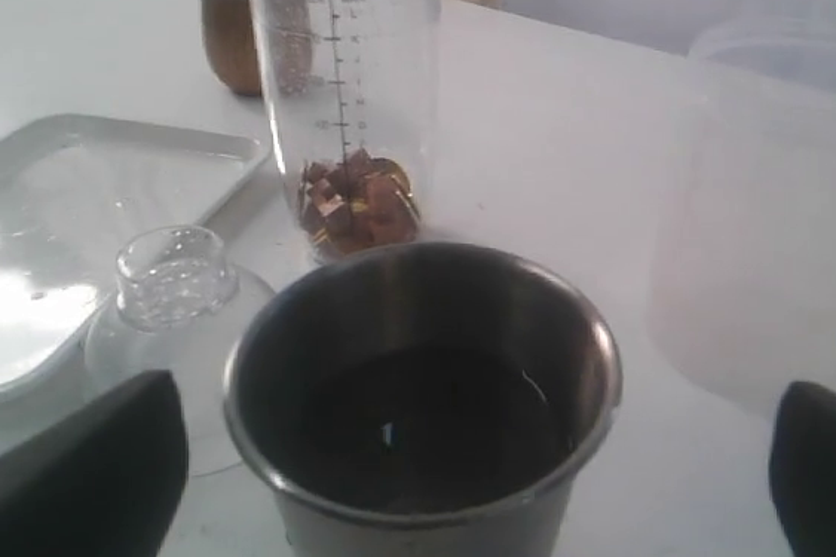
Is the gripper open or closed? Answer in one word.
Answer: Open
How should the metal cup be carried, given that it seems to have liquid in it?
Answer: Keep it upright and move slowly.
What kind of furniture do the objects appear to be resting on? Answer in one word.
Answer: Table
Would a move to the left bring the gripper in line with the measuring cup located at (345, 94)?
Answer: yep
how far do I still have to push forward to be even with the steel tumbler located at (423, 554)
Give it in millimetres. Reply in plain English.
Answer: That'd be 16 mm.
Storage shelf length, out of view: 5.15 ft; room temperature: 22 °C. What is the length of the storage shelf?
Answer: The storage shelf is 5.15 ft long.
